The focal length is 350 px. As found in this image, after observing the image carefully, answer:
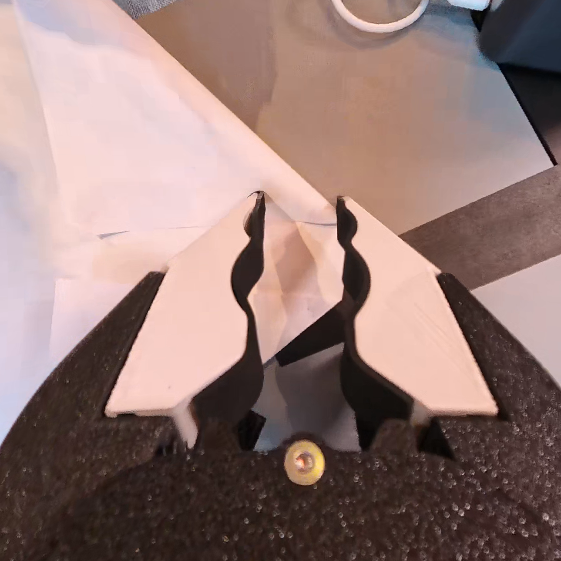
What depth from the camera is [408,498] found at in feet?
0.168

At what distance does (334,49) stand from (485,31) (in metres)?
0.064

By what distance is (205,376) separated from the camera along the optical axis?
0.072 m

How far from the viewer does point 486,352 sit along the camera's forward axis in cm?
7.3

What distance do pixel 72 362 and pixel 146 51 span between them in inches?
5.85

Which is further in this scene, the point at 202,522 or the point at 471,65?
the point at 471,65

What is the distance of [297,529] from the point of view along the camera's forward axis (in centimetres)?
5.0

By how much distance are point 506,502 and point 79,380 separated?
74 millimetres

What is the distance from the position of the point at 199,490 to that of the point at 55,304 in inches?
5.88

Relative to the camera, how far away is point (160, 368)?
0.074 meters

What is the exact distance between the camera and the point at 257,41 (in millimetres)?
155

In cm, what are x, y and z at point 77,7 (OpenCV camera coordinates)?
(-9.5, -12.9, 15.6)

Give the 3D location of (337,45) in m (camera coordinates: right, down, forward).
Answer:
(0.027, -0.110, 0.149)

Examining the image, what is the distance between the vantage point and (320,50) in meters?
0.150

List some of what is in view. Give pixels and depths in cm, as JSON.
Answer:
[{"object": "paper", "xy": [112, 136], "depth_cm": 16.6}]

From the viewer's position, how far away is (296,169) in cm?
15.3
